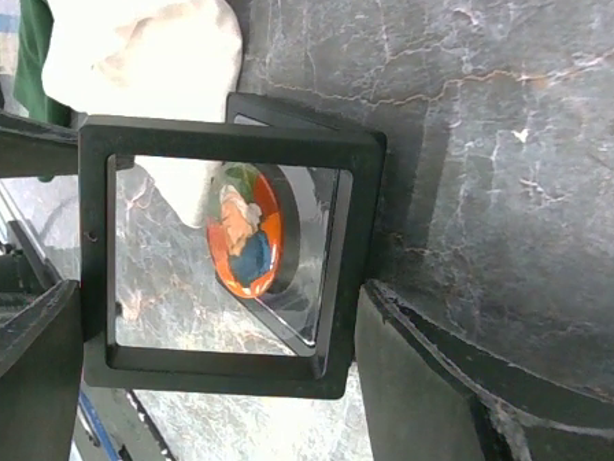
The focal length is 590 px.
Input: Is the surface at 576,270 or the surface at 398,76 the nearer one? Return JSON.
Output: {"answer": "surface at 576,270"}
Input: How far off is the surface at 333,78 from whoever took this picture in cm? Return JSON.
Output: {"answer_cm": 16.9}
Input: Which sits further from the lens, the surface at 343,283 or the surface at 10,346? Return JSON.
Output: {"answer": "surface at 343,283"}
Input: Can you tell how far the surface at 540,416 is from the camera in cm? Return JSON.
Output: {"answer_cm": 7.1}
Input: does the camera sit more than 6 cm from the surface at 592,62
Return JSON.
Output: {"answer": true}
